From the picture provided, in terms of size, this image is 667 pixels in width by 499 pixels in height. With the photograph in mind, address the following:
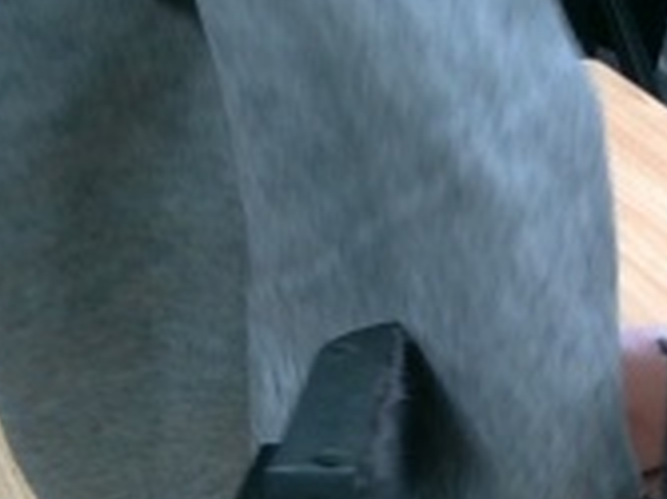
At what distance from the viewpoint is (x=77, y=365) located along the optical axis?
0.199 metres

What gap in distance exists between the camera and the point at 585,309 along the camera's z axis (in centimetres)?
9.0

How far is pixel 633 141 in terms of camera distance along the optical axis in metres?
0.587

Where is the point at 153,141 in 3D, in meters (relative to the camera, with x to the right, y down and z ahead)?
(-0.029, -0.017, 0.152)

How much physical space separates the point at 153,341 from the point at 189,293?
16mm

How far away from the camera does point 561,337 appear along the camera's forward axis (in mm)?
90

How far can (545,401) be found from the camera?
0.090 m

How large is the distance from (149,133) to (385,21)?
73 millimetres

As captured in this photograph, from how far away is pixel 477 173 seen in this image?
8.7cm

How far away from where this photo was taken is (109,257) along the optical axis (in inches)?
7.31

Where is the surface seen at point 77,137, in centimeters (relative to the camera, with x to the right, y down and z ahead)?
(-4.0, -1.8, 15.0)

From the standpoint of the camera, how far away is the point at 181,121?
150 millimetres

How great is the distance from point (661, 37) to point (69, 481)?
1542 millimetres

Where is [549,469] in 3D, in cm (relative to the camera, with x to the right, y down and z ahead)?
(2.4, 2.4, 9.2)

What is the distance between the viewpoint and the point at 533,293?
0.089 metres
